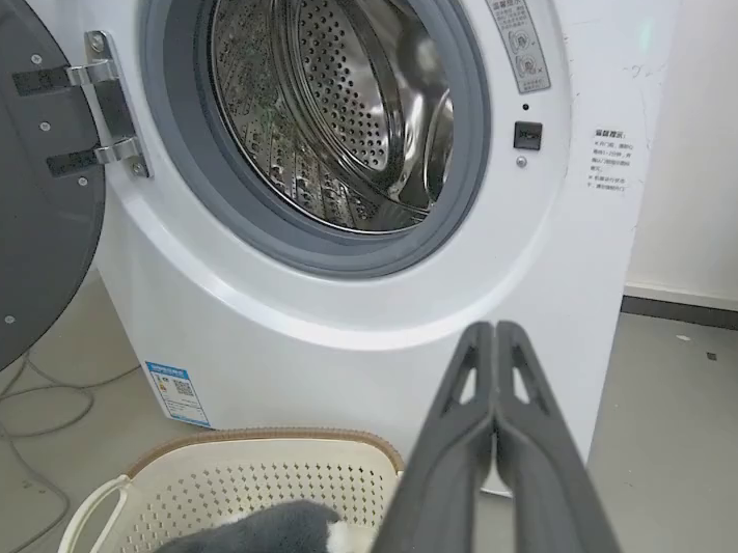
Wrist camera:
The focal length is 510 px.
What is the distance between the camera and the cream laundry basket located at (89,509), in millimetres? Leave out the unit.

525

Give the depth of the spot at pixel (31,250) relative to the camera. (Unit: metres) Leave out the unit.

0.555

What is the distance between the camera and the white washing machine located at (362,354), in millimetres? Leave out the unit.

579

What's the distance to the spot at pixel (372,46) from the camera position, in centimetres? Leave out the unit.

79.8

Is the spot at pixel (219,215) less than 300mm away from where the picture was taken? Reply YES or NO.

NO.

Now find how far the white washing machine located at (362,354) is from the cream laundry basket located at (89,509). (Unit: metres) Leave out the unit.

0.291

